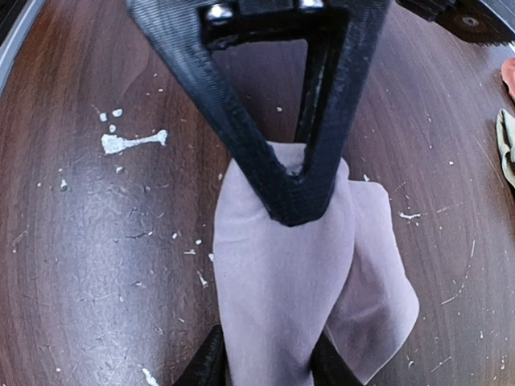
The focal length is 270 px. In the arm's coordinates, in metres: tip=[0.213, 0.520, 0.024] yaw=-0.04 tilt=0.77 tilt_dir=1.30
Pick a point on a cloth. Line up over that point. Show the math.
Cloth: at (327, 273)
Where the gripper would land: (265, 338)
Gap right in the picture ≈ 0.017 m
Gap up in the picture ≈ 0.024 m
Picture right, in the arm's axes = (cos(yaw), sin(yaw)) = (cos(-0.04), sin(-0.04)) = (0.999, -0.040)
Picture up, in the arm's axes = (-sin(yaw), cos(yaw)) = (0.040, 0.999)
Move = gap right × picture right + gap up × picture up = 0.017 × (0.999, -0.040) + 0.024 × (0.040, 0.999) = (0.018, 0.023) m
Target = tip + move = (0.213, 0.520) + (0.018, 0.023) = (0.231, 0.543) m
Length of the move = √(0.018² + 0.023²) = 0.029 m
Already lined up (within 0.02 m)? 0.029 ≥ 0.02, so no
